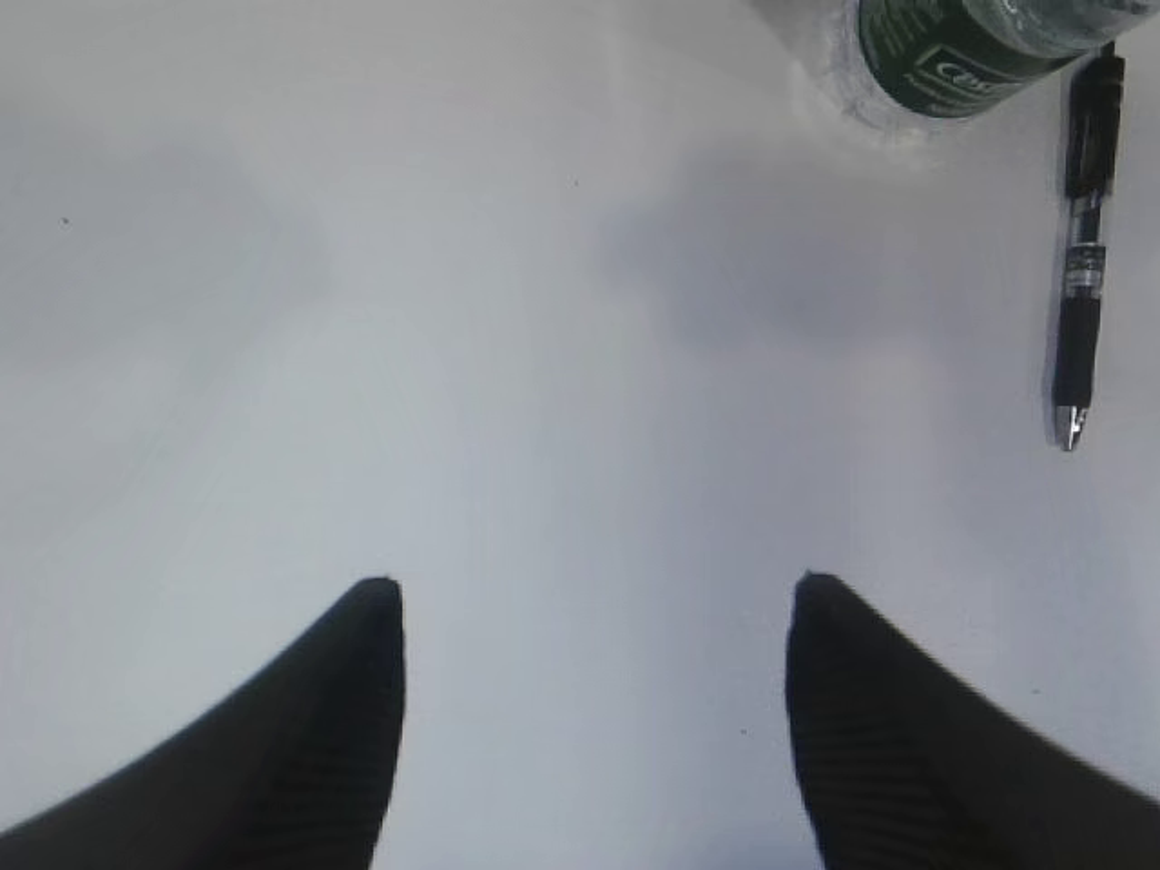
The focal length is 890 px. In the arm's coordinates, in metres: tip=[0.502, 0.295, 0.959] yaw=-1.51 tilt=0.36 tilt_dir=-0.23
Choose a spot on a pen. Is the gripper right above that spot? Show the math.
Pen: pixel (1097, 89)
Spot straight below the gripper: (530, 489)
Error right in the picture ≈ 0.197 m
Error up in the picture ≈ 0.140 m
Picture right, in the arm's axes = (cos(yaw), sin(yaw)) = (cos(-1.51), sin(-1.51)) = (0.061, -0.998)
Picture up, in the arm's axes = (-sin(yaw), cos(yaw)) = (0.998, 0.061)
Move = error right · picture right + error up · picture up = 0.197 · (0.061, -0.998) + 0.140 · (0.998, 0.061) = (0.152, -0.188) m
Target = tip + move = (0.502, 0.295) + (0.152, -0.188) = (0.654, 0.107) m
Length of the move = √(0.152² + (-0.188)²) = 0.242 m
Lined up (within 0.02 m)? 0.242 ≥ 0.02, so no
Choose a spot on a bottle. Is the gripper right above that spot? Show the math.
Bottle: pixel (925, 58)
Spot straight below the gripper: (530, 489)
Error right in the picture ≈ 0.111 m
Error up in the picture ≈ 0.130 m
Picture right, in the arm's axes = (cos(yaw), sin(yaw)) = (cos(-1.51), sin(-1.51)) = (0.061, -0.998)
Picture up, in the arm's axes = (-sin(yaw), cos(yaw)) = (0.998, 0.061)
Move = error right · picture right + error up · picture up = 0.111 · (0.061, -0.998) + 0.130 · (0.998, 0.061) = (0.137, -0.103) m
Target = tip + move = (0.502, 0.295) + (0.137, -0.103) = (0.639, 0.192) m
Length of the move = √(0.137² + (-0.103)²) = 0.171 m
Lined up (within 0.02 m)? 0.171 ≥ 0.02, so no
